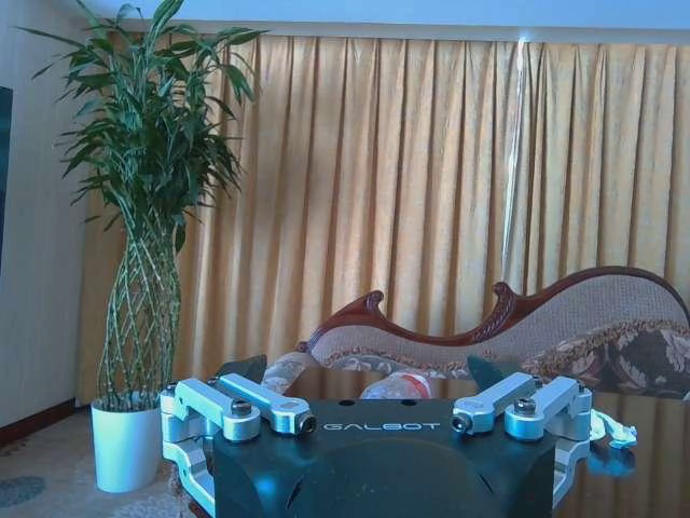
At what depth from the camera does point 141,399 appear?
6.001 feet

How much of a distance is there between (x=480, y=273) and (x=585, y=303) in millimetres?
638

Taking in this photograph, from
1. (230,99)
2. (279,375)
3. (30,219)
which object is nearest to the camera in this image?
(279,375)

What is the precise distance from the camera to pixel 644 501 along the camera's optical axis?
14.50 inches

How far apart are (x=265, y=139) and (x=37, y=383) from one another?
72.00 inches

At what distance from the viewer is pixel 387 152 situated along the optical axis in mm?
2430

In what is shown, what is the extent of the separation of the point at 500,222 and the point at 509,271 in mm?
276

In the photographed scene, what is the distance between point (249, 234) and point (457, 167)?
1261 mm

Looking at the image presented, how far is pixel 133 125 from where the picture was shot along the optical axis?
5.652ft

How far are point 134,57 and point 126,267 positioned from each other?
0.890 m

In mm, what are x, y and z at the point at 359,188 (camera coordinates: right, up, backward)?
(74, 443, -2450)

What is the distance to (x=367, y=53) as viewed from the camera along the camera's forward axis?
8.049 ft

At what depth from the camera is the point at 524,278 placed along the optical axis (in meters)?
2.371

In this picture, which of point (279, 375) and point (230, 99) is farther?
point (230, 99)

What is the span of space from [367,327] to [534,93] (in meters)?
1.667

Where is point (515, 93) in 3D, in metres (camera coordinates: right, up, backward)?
(0.956, 0.970, -2.376)

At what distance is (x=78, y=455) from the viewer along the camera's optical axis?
1.993m

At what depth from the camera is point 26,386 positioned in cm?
218.1

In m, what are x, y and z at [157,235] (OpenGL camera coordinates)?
(-0.820, 0.127, -1.831)

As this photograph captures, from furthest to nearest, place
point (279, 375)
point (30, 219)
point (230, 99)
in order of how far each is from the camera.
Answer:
point (230, 99), point (30, 219), point (279, 375)

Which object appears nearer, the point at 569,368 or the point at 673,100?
the point at 569,368

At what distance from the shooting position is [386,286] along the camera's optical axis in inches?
94.39

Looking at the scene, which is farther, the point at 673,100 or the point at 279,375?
the point at 673,100
